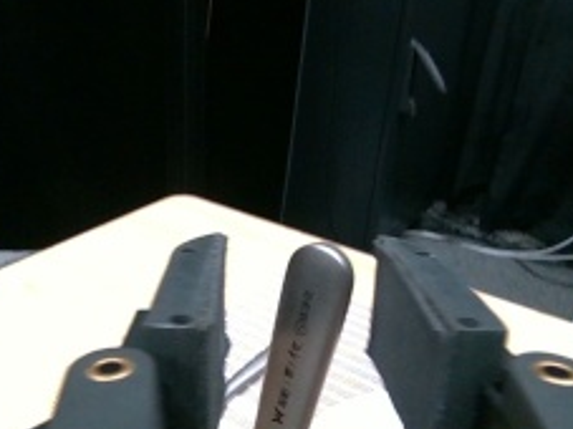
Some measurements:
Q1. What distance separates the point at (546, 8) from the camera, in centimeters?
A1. It's 179.9 cm away.

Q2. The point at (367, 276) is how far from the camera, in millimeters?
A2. About 504 mm.

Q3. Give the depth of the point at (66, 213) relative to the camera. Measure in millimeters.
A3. The depth is 1332 mm.

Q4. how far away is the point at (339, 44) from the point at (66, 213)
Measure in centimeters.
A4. roughly 81.4 cm

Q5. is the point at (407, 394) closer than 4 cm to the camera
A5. no

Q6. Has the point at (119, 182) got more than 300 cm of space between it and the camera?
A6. no

